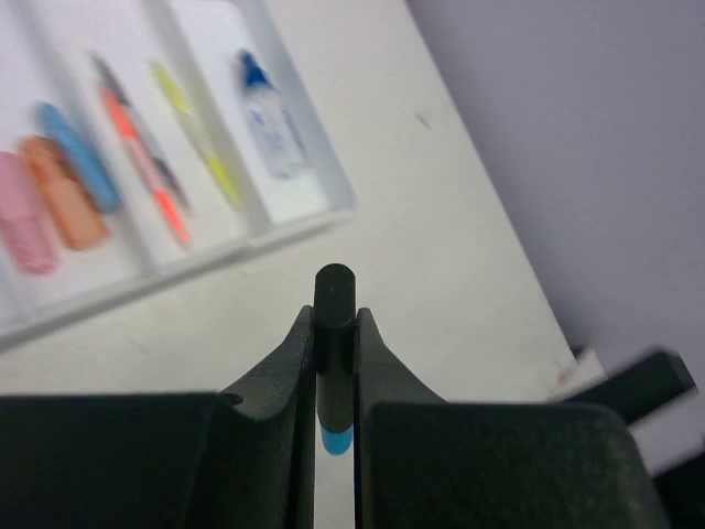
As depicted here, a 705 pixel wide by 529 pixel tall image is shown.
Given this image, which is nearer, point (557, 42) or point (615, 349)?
point (557, 42)

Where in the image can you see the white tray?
(289,226)

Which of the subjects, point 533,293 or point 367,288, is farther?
point 533,293

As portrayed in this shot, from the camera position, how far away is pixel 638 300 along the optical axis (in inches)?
24.96

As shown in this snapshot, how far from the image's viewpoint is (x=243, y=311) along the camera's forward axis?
0.368 metres

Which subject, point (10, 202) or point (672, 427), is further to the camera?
point (672, 427)

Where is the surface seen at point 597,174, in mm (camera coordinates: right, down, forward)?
(344, -134, 615)

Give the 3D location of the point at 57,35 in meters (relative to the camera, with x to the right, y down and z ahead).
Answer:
(-0.236, -0.181, 0.332)

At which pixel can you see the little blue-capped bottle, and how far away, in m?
[270, 116], 0.416 m

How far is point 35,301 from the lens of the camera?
0.907 feet

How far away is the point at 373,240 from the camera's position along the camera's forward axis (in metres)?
0.486

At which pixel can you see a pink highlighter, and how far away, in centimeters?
(22, 215), 27.6 centimeters

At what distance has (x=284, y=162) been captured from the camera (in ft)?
1.363

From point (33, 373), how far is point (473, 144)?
619mm

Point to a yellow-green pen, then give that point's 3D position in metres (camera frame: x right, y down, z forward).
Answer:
(199, 137), at (-0.142, -0.116, 0.380)

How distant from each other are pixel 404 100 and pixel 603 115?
0.900ft

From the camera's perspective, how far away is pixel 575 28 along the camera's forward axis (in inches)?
22.64

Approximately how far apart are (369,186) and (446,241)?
5.28 inches

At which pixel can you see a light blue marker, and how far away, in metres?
(80,154), 0.300 metres

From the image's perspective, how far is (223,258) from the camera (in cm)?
34.7

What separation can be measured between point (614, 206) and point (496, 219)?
164mm

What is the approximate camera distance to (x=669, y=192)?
56.6cm
